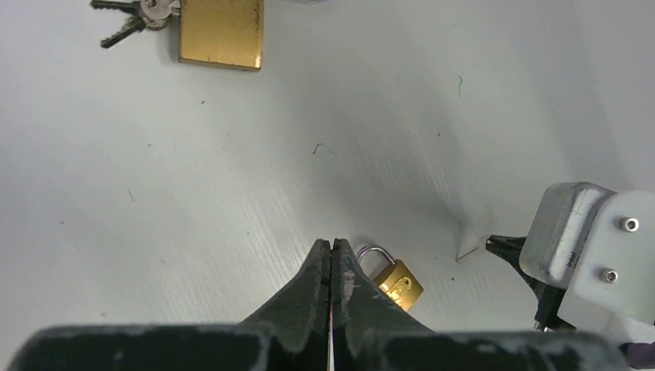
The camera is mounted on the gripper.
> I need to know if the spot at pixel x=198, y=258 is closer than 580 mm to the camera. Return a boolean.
true
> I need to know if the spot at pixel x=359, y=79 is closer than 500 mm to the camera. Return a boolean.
true
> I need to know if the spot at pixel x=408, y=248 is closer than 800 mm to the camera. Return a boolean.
true
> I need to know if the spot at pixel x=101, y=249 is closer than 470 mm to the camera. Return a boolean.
true
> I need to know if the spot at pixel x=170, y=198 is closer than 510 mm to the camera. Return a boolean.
true
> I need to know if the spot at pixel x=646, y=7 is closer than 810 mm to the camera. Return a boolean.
true
